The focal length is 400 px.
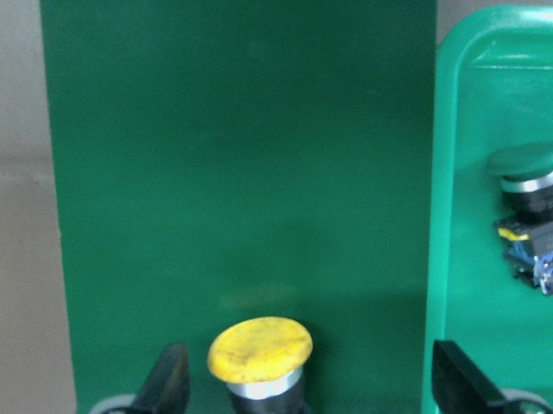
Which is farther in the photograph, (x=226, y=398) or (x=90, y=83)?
(x=226, y=398)

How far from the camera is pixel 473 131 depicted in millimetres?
231

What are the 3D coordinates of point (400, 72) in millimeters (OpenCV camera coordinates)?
(47, -52, 155)

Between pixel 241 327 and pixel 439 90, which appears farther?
pixel 439 90

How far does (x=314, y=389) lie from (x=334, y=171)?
93 mm

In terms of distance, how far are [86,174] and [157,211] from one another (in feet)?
0.10

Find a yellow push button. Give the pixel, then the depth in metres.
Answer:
(259, 349), 0.150 metres

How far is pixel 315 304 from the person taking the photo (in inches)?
6.54

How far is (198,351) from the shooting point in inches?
6.53

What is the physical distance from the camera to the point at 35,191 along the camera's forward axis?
22.5 cm

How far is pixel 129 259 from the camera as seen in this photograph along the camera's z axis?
159 mm

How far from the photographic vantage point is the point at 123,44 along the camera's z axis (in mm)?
148

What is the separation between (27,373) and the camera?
24.0 centimetres

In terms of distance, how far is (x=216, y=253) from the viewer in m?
0.16

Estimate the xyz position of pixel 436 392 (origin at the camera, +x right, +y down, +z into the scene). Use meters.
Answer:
(0.056, 0.065, 0.142)

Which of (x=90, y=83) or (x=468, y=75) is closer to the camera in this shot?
(x=90, y=83)

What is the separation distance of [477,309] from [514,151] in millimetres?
97

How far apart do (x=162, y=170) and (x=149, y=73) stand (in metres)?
0.04
